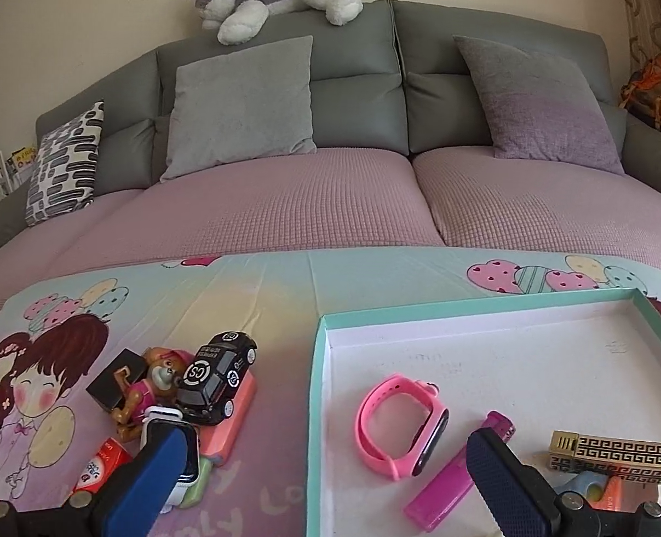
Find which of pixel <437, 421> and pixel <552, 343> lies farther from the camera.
Pixel <552, 343> is more distant.
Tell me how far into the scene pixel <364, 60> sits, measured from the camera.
About 84.3cm from the camera.
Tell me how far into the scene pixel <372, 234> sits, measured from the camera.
About 42.6cm.
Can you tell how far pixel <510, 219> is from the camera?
It's roughly 42.1cm from the lens.
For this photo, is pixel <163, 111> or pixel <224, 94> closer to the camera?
Pixel <224, 94> is nearer.
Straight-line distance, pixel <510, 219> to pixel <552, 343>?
They're about 25.6cm apart.
